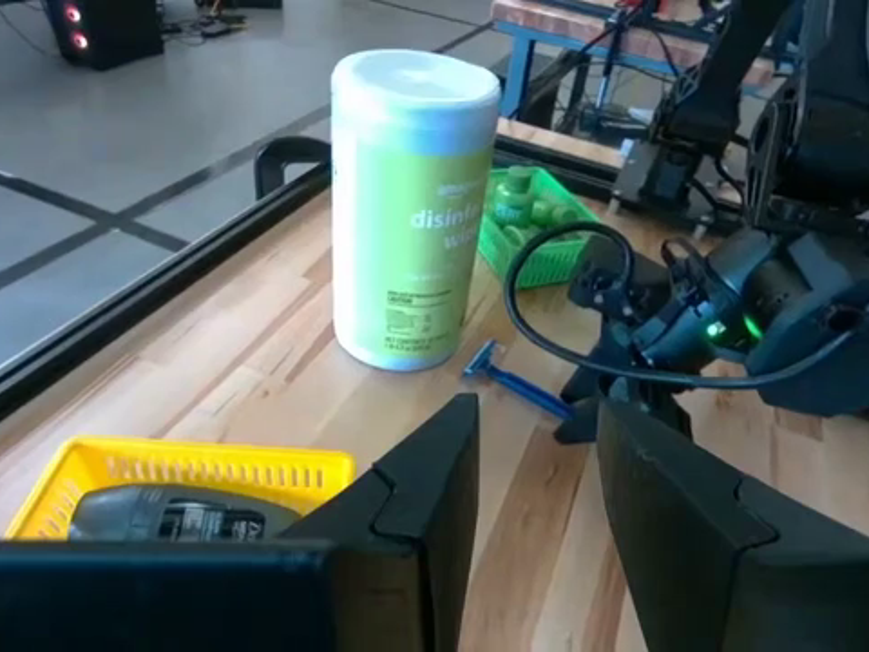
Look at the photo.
Q1. What is the lateral distance, with direction, from the gripper tips to the yellow tray at [292, 477]?
A1. 121 mm to the left

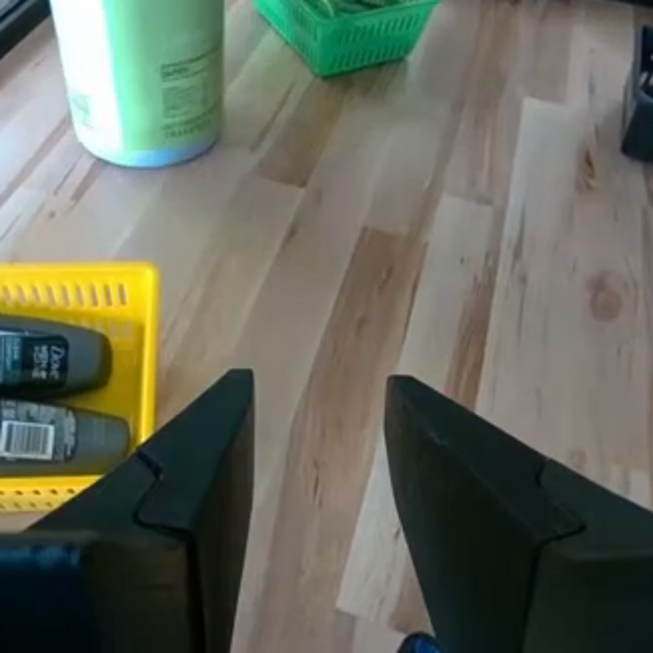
Q2. What is the lateral distance, with direction, from the gripper tips to the yellow tray at [91, 295]?
A2. 96 mm to the left

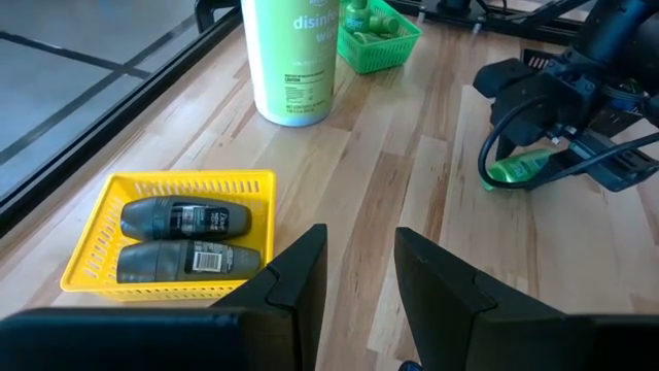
Q3. What is the lateral distance, with direction, from the gripper tips to the green bottle at [518, 168]?
A3. 198 mm to the right

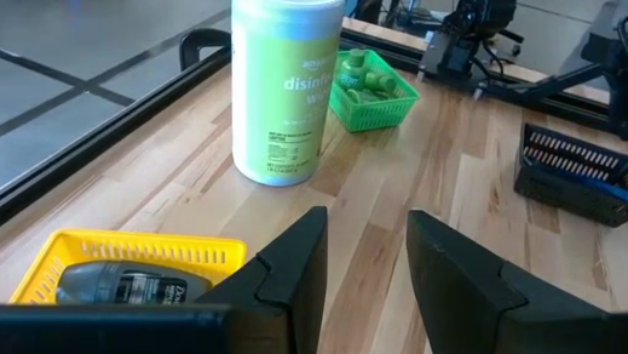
Q4. What is the lateral distance, with direction, from the gripper tips to the yellow tray at [205, 256]?
A4. 119 mm to the left

